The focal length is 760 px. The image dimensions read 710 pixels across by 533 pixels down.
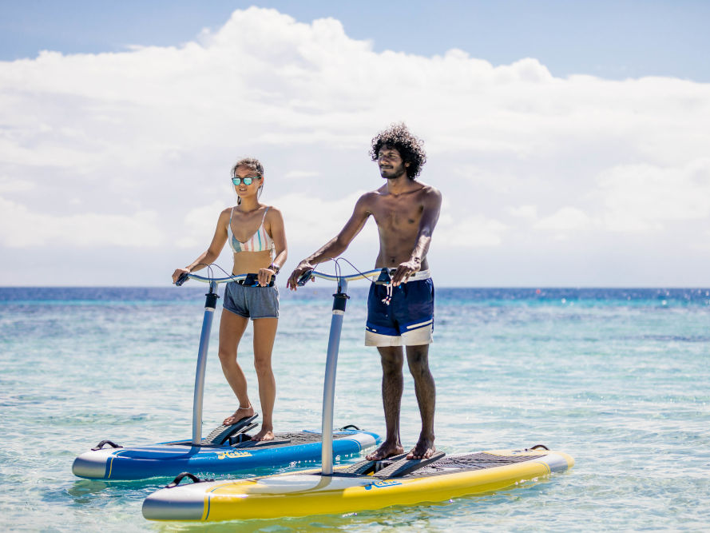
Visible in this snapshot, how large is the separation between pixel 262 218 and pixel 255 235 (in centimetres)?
15

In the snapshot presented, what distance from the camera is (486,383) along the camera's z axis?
11253mm

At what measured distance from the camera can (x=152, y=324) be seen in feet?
91.3

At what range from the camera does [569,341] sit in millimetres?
19667

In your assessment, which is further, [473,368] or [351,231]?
[473,368]

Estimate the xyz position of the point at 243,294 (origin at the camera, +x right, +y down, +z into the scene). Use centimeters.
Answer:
(-87, 22, 599)

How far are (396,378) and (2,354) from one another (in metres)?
12.9

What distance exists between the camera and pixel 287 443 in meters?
6.12

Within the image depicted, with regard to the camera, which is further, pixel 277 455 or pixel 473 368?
pixel 473 368

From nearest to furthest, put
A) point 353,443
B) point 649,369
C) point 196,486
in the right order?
point 196,486
point 353,443
point 649,369

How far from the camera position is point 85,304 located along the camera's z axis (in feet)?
186

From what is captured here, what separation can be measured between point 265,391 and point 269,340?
1.40 feet

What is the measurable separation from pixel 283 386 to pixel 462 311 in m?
32.4

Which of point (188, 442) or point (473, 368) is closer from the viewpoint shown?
point (188, 442)

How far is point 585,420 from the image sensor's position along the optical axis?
26.1ft

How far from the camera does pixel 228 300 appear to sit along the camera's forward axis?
20.1 feet

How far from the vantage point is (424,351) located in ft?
16.5

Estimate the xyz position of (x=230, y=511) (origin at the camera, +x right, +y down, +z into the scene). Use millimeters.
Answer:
(-692, 1362, 4230)

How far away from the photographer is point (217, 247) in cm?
629

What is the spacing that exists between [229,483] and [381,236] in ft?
6.16

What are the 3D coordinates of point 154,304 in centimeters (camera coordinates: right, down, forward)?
(-1499, 281, 5702)

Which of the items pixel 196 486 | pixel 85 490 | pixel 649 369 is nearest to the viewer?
pixel 196 486

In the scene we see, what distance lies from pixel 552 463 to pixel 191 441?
276 cm
